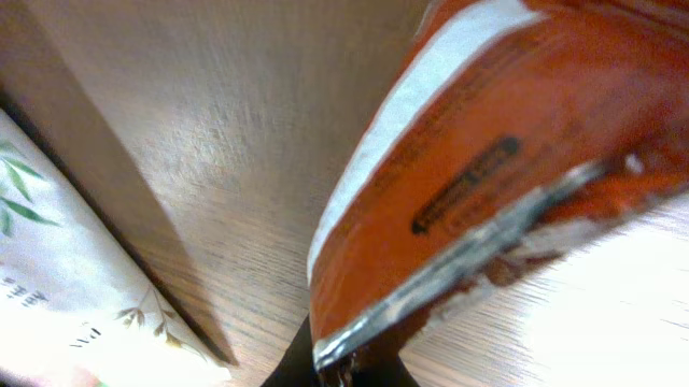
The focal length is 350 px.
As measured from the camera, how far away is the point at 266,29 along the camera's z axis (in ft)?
0.303

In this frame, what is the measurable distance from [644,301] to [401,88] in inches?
3.23

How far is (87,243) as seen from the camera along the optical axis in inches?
6.17

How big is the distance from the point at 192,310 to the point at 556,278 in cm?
16.2

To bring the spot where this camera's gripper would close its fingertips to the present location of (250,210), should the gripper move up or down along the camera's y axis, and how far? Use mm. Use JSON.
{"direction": "up", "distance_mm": 28}

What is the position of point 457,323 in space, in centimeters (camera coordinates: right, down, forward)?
(3.8, 4.3, 11.5)

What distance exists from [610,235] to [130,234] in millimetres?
185

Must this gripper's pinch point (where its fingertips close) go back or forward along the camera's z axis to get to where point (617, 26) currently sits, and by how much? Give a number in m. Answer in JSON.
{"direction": "back", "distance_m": 0.032}

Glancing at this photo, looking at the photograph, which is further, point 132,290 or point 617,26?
point 132,290

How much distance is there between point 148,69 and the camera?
114mm

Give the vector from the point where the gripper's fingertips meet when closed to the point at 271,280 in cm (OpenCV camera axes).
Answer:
(-2.8, 0.1, 4.6)

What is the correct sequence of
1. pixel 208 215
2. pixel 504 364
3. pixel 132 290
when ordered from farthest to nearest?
pixel 132 290 > pixel 208 215 > pixel 504 364

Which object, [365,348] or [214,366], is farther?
[214,366]

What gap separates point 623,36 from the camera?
0.206 ft

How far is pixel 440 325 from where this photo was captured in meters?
0.118

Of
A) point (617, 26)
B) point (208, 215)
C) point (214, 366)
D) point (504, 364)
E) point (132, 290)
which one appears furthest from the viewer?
point (214, 366)

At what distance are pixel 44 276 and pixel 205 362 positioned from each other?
0.284ft

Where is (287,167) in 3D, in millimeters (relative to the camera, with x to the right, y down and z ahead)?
(-17, -8, 111)

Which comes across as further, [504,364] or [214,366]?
[214,366]

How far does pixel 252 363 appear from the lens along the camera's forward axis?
7.08 inches

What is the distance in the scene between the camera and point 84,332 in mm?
157

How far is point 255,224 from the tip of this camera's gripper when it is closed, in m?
0.052

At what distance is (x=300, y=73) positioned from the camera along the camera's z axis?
3.72 inches

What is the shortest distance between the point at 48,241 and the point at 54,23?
0.088 metres

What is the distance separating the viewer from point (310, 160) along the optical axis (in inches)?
4.19

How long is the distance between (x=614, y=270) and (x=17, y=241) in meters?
0.209

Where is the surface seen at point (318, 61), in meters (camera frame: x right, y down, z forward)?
(-0.006, -0.034, 0.091)
